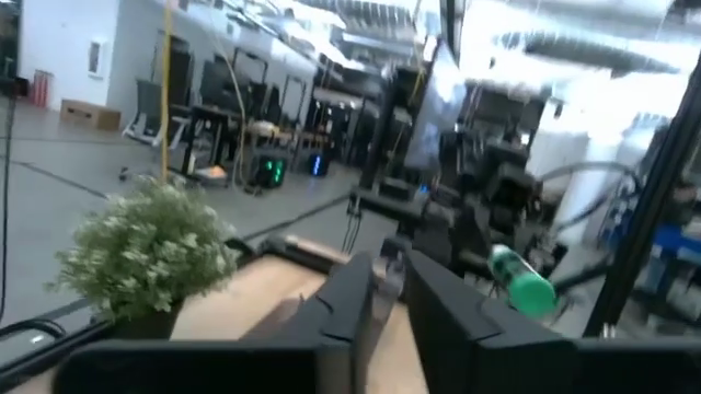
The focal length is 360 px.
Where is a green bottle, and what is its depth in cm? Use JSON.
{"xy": [529, 288], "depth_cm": 28.8}
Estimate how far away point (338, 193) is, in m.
4.956
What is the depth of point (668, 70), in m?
3.854
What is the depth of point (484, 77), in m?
4.408
